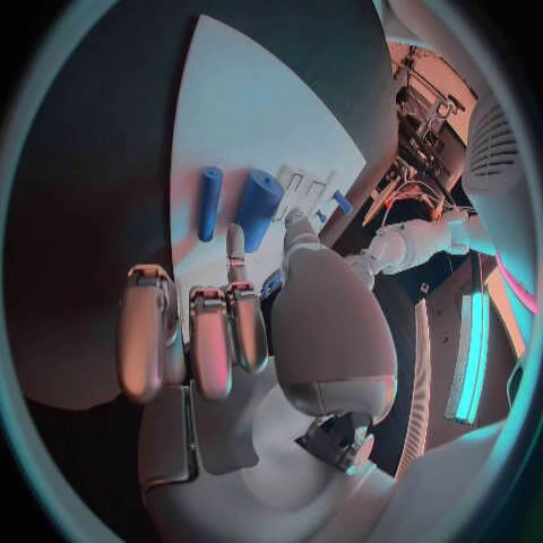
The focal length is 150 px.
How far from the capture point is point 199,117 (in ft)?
0.220

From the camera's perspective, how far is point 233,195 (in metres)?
0.129

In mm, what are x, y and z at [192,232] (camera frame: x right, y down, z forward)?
(-67, -27, 125)

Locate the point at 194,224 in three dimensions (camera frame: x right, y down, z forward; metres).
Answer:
(-0.064, -0.032, 0.121)

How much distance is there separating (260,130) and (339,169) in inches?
7.35

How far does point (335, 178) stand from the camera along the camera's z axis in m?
0.235

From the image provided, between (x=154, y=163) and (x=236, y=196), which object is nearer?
(x=154, y=163)

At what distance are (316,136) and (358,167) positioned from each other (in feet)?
0.698

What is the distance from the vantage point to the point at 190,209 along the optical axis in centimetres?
10.8

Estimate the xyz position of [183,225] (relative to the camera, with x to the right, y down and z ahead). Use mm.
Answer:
(-69, -30, 113)

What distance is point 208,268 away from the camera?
0.177 m

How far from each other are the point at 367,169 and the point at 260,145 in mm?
370

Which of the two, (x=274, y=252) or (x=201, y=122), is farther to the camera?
(x=274, y=252)

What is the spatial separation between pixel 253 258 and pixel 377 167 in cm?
47.4

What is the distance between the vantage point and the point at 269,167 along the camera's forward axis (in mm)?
134

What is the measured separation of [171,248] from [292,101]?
0.469 ft

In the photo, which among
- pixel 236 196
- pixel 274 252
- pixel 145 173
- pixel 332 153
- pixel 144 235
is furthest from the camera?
pixel 274 252

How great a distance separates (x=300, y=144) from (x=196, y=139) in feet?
0.342

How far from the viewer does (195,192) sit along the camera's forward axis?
10.2 cm

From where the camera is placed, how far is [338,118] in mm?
134

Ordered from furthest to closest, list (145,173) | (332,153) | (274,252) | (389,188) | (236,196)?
(389,188), (274,252), (332,153), (236,196), (145,173)

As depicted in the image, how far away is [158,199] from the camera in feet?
0.285

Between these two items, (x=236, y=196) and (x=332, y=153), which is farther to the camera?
(x=332, y=153)
